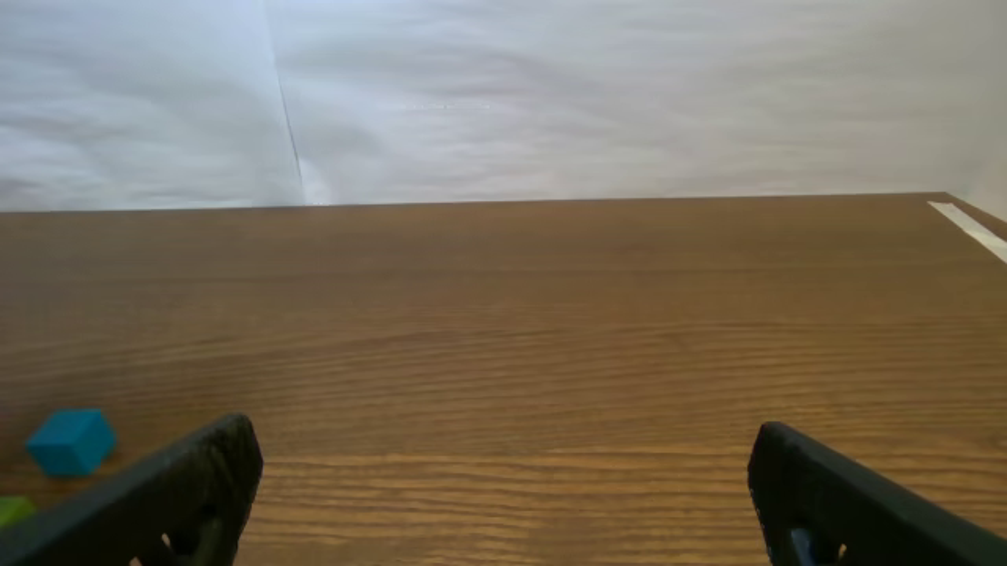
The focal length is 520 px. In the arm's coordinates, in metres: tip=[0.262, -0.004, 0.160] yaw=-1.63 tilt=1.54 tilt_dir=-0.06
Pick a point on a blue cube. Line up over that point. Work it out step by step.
Blue cube: at (71, 442)
Going straight down, the gripper lands: below the image
Gap right in the image ≈ -0.250 m
Gap up in the image ≈ 0.132 m
Image right, in the arm's axes = (cos(yaw), sin(yaw)) = (cos(-1.63), sin(-1.63)) = (-0.059, -0.998)
Image up, in the arm's axes = (-sin(yaw), cos(yaw)) = (0.998, -0.059)
Move = gap right * image right + gap up * image up = -0.250 * (-0.059, -0.998) + 0.132 * (0.998, -0.059) = (0.146, 0.242) m
Goal = tip + move = (0.262, -0.004) + (0.146, 0.242) = (0.408, 0.238) m
Distance to move = sqrt(0.146^2 + 0.242^2) = 0.283 m
Lined up before moving (within 0.02 m)? 0.283 >= 0.02, so no
